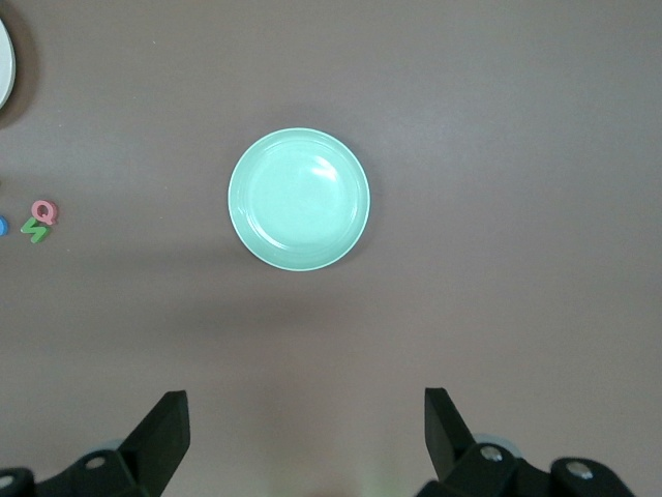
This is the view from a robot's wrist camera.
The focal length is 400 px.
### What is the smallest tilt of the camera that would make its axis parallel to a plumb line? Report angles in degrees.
About 10°

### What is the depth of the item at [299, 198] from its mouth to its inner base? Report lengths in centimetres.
About 2 centimeters

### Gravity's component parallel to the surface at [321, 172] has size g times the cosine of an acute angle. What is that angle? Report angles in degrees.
About 89°

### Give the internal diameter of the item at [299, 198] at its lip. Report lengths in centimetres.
About 19 centimeters

